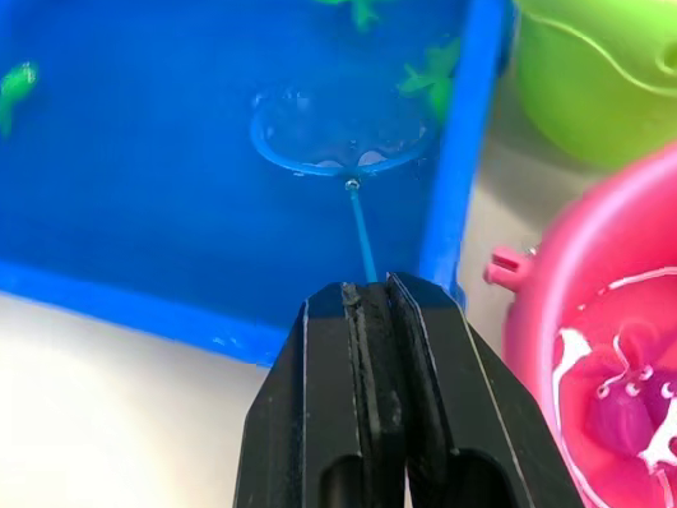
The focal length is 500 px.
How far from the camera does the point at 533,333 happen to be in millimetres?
111

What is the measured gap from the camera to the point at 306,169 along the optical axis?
0.201 meters

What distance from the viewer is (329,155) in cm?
20.2

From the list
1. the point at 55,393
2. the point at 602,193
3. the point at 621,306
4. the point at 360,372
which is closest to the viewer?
the point at 360,372

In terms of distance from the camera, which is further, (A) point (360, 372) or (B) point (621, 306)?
(B) point (621, 306)

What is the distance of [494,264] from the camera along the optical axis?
0.127 m

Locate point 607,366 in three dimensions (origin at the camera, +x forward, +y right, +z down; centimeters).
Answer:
(16.4, 8.9, 3.7)

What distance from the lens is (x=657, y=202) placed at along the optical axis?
0.419 feet

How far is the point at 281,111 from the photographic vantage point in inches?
8.56

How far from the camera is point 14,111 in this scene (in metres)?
0.279

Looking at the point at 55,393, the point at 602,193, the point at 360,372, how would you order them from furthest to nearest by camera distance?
the point at 55,393 > the point at 602,193 > the point at 360,372

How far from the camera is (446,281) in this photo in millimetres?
132

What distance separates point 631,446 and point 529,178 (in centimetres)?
10.1

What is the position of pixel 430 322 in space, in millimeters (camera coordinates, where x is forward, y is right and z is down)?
(69, 13, 9)

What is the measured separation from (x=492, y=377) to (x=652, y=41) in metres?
0.109

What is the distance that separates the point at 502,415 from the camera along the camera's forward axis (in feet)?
0.192

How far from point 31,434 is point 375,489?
233 millimetres

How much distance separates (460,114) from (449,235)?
1.59 inches

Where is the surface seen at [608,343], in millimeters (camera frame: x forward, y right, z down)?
(166, 91, 30)

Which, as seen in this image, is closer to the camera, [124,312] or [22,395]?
[124,312]

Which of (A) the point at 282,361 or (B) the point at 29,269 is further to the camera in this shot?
(B) the point at 29,269

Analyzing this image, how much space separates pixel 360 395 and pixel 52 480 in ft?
0.731

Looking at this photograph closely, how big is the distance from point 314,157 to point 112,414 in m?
0.144
